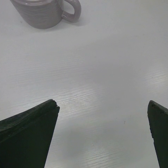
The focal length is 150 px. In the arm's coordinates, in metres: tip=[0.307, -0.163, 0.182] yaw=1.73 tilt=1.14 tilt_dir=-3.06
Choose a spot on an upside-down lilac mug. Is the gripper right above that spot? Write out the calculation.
Upside-down lilac mug: pixel (45, 12)
Spot straight below the gripper: (91, 113)
Error right in the image ~ -0.094 m
Error up in the image ~ 0.178 m
Image right, in the arm's axes = (cos(yaw), sin(yaw)) = (cos(1.73), sin(1.73)) = (-0.159, 0.987)
Image up, in the arm's axes = (-sin(yaw), cos(yaw)) = (-0.987, -0.159)
Move = error right * image right + error up * image up = -0.094 * (-0.159, 0.987) + 0.178 * (-0.987, -0.159) = (-0.161, -0.121) m
Target = tip + move = (0.307, -0.163) + (-0.161, -0.121) = (0.146, -0.284) m
Distance to move = sqrt((-0.161)**2 + (-0.121)**2) = 0.201 m
Lined up (within 0.02 m)? 0.201 >= 0.02, so no
